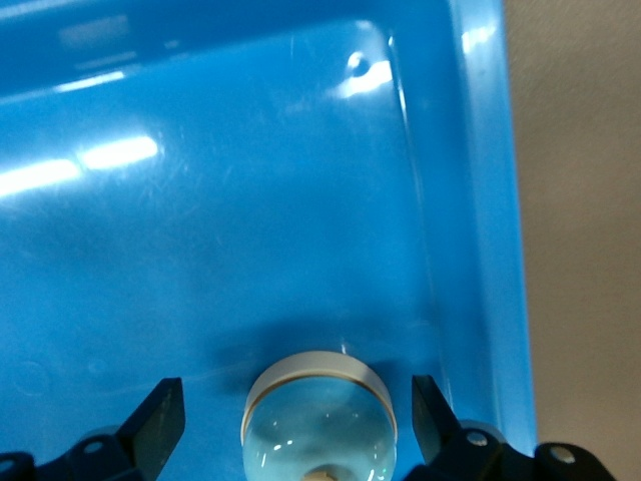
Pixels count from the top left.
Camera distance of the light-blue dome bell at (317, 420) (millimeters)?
It's about 140 millimeters away.

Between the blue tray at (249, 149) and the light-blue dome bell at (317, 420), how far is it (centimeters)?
Close to 10.1 centimeters.

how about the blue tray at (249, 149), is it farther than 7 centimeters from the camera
yes

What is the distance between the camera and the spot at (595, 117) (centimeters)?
Depth: 14.0 centimeters.

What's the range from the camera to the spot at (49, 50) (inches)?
Somewhere near 4.6 inches.

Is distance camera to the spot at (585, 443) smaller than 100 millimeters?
no

